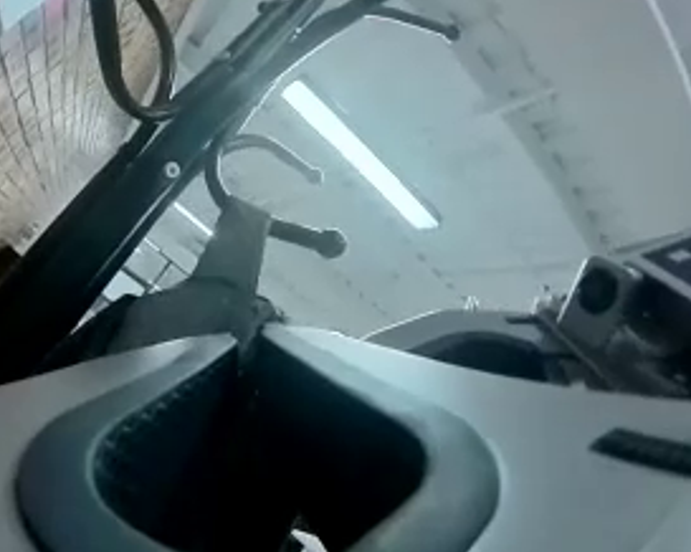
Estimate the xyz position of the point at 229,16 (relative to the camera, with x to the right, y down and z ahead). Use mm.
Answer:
(-624, -1484, 1777)

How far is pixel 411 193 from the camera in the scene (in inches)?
79.47

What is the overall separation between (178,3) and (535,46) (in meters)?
1.527

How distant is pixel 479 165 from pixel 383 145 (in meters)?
0.601

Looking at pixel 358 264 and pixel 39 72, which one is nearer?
pixel 39 72

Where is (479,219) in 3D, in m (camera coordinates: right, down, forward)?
(0.930, -0.357, 2.684)

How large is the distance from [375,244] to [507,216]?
1.355 meters

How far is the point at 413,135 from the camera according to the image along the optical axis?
2195mm

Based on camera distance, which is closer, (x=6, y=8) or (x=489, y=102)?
(x=6, y=8)

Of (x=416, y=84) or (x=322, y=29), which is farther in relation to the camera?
(x=416, y=84)

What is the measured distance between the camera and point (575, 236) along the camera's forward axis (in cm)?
246.1

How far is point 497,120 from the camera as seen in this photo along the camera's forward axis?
1830 millimetres

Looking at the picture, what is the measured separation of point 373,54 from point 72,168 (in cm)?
189.8

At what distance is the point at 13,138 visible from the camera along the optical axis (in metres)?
0.787

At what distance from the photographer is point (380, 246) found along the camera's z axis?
3648 millimetres

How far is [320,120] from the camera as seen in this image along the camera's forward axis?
68.15 inches

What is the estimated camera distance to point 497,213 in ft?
8.426
